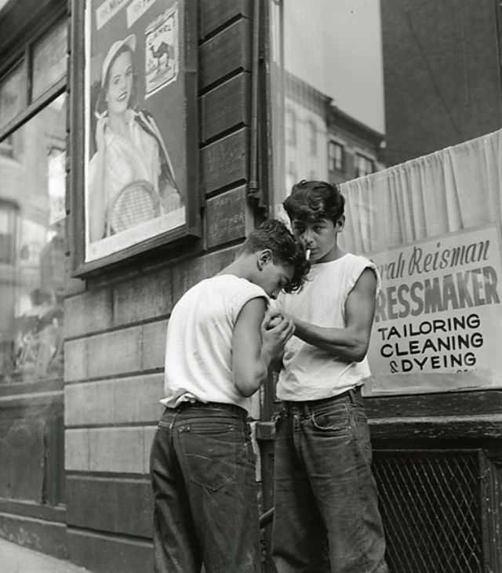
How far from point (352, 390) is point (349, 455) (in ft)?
0.89

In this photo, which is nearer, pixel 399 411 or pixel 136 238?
pixel 399 411

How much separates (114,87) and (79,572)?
12.3 ft

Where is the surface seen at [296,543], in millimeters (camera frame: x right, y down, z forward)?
(190, 1067, 3570)

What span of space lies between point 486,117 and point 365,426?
2006mm

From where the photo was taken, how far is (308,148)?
550cm

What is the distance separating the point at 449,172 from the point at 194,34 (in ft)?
7.55

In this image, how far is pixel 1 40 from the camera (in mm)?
9211

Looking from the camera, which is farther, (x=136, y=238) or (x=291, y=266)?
(x=136, y=238)

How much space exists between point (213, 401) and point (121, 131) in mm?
4128

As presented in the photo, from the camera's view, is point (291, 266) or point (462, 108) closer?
point (291, 266)

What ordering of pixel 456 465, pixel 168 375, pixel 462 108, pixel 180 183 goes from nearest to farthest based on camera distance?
pixel 168 375 → pixel 456 465 → pixel 462 108 → pixel 180 183

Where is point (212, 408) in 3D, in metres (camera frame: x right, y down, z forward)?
(-0.14, 0.43, 3.01)

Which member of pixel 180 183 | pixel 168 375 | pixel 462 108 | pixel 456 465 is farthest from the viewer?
pixel 180 183

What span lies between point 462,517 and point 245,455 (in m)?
1.57

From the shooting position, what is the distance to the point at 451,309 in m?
4.35

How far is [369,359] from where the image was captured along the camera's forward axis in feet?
15.4

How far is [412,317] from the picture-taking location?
14.8 ft

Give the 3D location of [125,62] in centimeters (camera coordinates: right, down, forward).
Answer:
(-97, -173, 666)

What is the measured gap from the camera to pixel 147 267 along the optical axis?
6.22 meters

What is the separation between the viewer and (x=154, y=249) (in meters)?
5.99

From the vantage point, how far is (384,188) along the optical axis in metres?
4.80

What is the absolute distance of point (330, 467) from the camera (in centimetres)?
337
